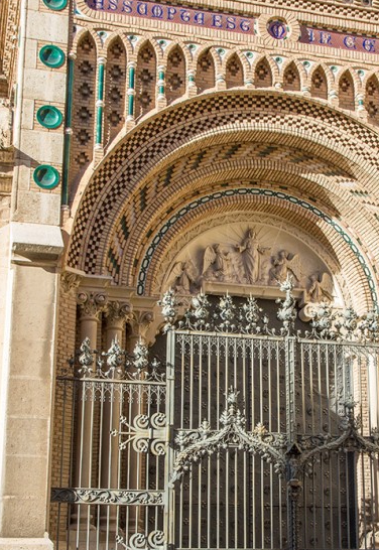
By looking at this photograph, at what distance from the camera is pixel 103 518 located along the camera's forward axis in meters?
10.3

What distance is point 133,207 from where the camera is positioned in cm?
1159

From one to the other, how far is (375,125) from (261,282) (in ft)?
8.31

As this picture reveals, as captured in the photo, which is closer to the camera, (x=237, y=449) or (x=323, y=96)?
(x=237, y=449)

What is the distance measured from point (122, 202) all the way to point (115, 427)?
2.64 metres

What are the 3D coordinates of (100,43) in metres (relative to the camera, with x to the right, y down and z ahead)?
(-1.08, -2.80, 11.64)

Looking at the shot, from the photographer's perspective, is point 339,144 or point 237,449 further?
point 339,144

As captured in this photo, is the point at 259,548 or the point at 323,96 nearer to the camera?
the point at 259,548

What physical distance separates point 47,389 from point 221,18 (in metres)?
5.40

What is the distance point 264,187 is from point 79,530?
5353mm

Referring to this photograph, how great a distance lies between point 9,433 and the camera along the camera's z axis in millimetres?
9497

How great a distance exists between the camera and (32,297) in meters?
10.1

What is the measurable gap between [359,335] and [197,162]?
3018 mm

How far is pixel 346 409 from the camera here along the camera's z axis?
1030 centimetres

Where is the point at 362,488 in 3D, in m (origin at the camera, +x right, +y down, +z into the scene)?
(2.07, 2.56, 11.10)

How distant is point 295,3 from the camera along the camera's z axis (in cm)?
1242

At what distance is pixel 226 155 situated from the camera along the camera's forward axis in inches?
480

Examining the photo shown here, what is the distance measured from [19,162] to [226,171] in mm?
2830

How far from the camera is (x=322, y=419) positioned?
9967mm

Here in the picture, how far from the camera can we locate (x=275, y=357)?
10.9 m

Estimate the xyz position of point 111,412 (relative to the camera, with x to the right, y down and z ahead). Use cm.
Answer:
(-78, 137, 935)
